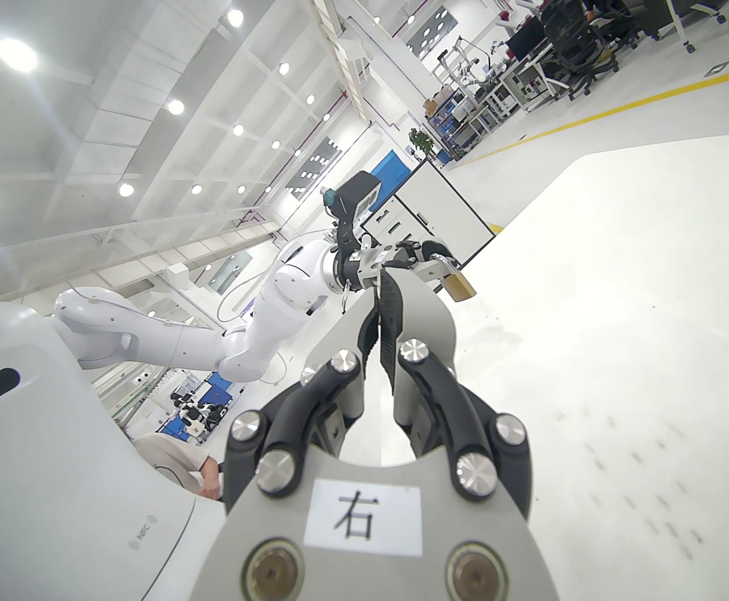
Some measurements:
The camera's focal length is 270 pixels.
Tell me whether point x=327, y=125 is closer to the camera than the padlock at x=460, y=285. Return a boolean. false
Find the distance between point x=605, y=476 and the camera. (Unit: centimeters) approximately 17.0 centimeters
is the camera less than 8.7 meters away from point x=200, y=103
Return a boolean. true
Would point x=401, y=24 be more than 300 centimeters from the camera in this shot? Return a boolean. true
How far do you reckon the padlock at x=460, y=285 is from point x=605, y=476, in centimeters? approximately 20.8 centimeters
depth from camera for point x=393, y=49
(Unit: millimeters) approximately 4862 millimeters
